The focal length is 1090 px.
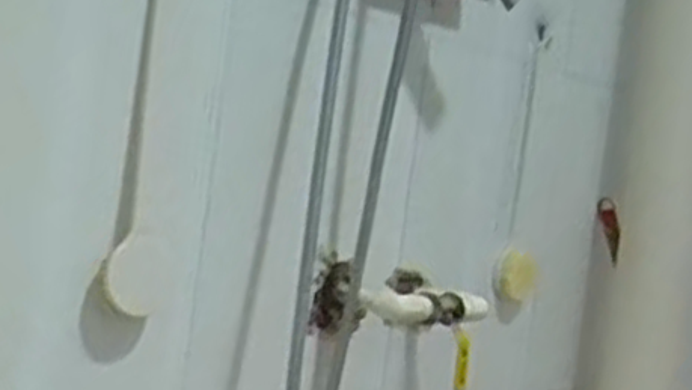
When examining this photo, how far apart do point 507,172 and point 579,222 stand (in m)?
0.14

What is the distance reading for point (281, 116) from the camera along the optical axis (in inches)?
42.58

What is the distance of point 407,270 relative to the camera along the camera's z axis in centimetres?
126.4

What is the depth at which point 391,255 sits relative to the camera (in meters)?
1.22

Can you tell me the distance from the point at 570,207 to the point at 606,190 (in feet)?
0.33

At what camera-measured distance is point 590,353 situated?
4.690 feet

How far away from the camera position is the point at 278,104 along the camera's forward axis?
107.9cm

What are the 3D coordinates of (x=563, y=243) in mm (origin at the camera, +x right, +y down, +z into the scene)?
(279, 62, 1399)

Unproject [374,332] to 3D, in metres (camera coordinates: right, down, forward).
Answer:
(0.034, 0.161, 1.277)

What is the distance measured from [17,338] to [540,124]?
74.5 centimetres

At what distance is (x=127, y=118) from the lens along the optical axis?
0.95 meters

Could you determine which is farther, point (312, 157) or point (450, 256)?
point (450, 256)

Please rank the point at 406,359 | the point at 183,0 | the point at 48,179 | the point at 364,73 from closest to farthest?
the point at 48,179, the point at 183,0, the point at 364,73, the point at 406,359

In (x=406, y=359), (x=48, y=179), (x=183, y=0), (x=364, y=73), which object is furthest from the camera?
(x=406, y=359)

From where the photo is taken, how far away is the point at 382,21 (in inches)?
43.94

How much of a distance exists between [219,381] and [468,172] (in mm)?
452

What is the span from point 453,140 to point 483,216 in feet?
0.35

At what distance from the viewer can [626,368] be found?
4.822 ft

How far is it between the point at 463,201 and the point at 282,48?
0.37 metres

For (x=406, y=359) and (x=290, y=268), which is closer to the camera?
(x=290, y=268)

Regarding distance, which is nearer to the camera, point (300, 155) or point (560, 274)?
point (300, 155)

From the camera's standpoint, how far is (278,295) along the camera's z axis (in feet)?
3.42

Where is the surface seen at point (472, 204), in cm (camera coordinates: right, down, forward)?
(15.7, 1.1, 135.2)
